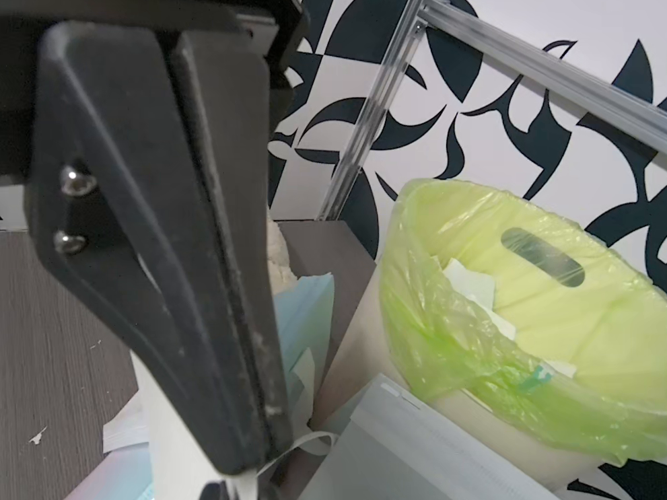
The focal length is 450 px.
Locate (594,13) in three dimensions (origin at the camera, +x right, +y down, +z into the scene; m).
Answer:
(0.304, -0.266, 0.607)

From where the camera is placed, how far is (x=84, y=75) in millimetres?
74

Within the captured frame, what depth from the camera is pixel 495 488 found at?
0.293m

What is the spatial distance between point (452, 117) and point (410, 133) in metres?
0.086

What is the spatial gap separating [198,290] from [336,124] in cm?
81.6

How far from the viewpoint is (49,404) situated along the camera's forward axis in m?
0.448

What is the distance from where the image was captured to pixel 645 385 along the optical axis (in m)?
0.455

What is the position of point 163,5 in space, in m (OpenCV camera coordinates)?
(-0.037, -0.049, 0.090)

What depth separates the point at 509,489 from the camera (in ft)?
0.961

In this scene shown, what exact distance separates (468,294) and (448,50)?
0.406m

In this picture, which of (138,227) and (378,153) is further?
(378,153)

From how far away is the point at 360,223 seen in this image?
949 millimetres

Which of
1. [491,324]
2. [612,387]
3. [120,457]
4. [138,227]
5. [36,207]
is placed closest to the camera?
[138,227]

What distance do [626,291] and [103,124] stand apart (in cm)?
53.7

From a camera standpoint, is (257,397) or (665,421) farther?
(665,421)

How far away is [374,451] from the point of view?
11.94 inches

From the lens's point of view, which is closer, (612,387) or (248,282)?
(248,282)

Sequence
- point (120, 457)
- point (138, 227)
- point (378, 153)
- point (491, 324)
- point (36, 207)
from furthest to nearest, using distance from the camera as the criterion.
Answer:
point (378, 153) → point (491, 324) → point (120, 457) → point (36, 207) → point (138, 227)

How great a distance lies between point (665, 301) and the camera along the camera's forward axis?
0.473m

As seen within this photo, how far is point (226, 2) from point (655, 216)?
24.02 inches

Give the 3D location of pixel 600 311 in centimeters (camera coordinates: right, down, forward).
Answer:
(26.4, 5.8, 52.0)

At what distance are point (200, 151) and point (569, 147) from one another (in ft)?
2.136

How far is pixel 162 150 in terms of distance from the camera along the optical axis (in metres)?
0.081
